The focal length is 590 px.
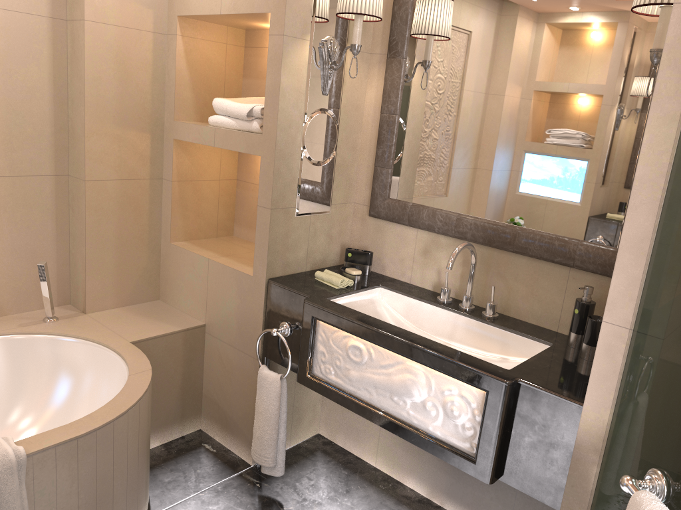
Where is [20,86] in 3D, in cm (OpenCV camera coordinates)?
(-128, -67, 236)

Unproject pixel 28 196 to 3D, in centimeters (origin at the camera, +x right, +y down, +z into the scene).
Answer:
(-131, -25, 248)

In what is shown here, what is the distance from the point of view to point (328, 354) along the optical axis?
2141mm

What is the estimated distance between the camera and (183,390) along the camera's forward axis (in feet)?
8.74

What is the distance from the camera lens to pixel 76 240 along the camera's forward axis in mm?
2612

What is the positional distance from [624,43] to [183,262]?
77.4 inches

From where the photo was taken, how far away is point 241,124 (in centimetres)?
240

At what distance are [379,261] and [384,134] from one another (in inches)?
21.7

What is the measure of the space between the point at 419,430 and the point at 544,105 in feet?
3.83

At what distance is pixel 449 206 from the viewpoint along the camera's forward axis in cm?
230

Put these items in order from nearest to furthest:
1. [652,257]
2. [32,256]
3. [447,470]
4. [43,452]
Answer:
[43,452] → [447,470] → [32,256] → [652,257]

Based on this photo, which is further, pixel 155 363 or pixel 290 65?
pixel 155 363

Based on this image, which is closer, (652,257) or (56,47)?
(56,47)

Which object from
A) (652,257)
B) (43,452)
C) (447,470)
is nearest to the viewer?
(43,452)

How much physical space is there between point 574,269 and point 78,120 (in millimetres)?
2045

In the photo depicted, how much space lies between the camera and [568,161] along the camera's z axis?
77.9 inches

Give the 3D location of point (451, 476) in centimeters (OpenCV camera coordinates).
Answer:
(45, 89, 237)

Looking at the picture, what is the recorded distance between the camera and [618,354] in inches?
48.9

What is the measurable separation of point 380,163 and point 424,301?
62 cm

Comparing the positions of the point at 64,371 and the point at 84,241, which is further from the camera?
the point at 84,241

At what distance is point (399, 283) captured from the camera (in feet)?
8.10

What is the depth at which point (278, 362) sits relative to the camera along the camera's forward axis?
92.9 inches

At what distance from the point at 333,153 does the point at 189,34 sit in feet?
2.79
